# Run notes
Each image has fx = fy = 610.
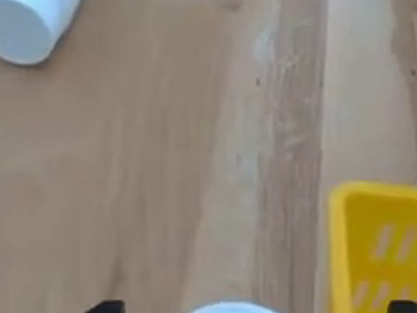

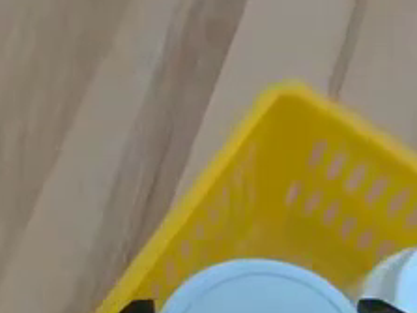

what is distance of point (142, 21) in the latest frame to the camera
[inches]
I'd say 9.9 inches.
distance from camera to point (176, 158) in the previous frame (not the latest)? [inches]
Roughly 10.1 inches from the viewpoint.
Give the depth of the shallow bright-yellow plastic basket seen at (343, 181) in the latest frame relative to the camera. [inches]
Around 7.3 inches.
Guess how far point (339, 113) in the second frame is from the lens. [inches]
Looks like 6.7 inches.
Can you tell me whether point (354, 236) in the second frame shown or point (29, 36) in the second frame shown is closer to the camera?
Point (354, 236) in the second frame shown, it seems.
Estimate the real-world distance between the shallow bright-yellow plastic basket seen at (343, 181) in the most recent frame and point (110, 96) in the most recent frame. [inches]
Roughly 3.9 inches.
